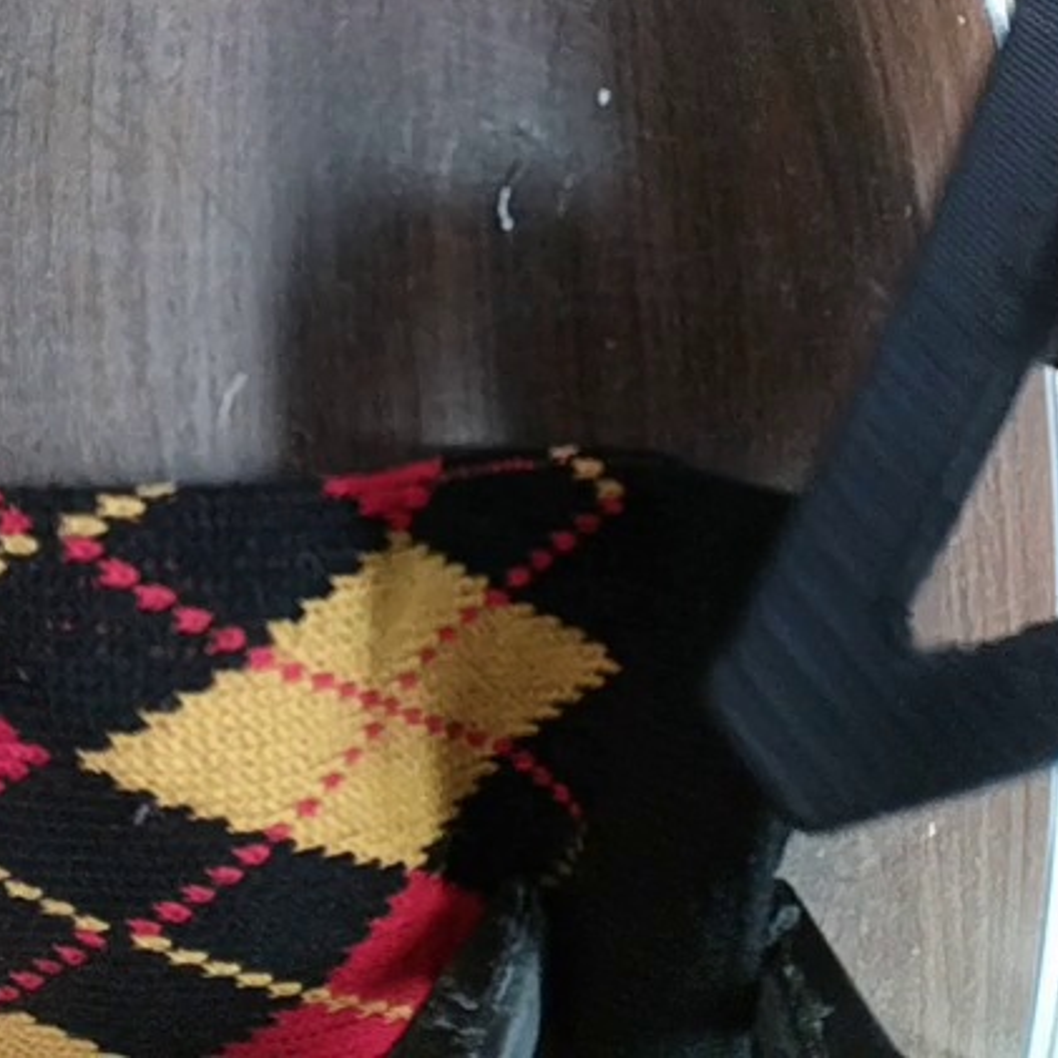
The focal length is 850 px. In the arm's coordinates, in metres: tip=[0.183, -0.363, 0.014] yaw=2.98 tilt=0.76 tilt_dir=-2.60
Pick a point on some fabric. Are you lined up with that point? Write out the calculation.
Fabric: pixel (187, 770)
Spot straight below the gripper: (644, 919)
Gap right in the picture ≈ -0.050 m
Gap up in the picture ≈ 0.026 m
Picture right, in the arm's axes = (cos(yaw), sin(yaw)) = (cos(2.98), sin(2.98)) = (-0.987, 0.161)
Picture up, in the arm's axes = (-sin(yaw), cos(yaw)) = (-0.161, -0.987)
Move = gap right · picture right + gap up · picture up = -0.050 · (-0.987, 0.161) + 0.026 · (-0.161, -0.987) = (0.045, -0.034) m
Target = tip + move = (0.183, -0.363) + (0.045, -0.034) = (0.228, -0.397) m
Distance to move = √(0.045² + (-0.034)²) = 0.056 m
Lined up (within 0.02 m)? 0.056 ≥ 0.02, so no
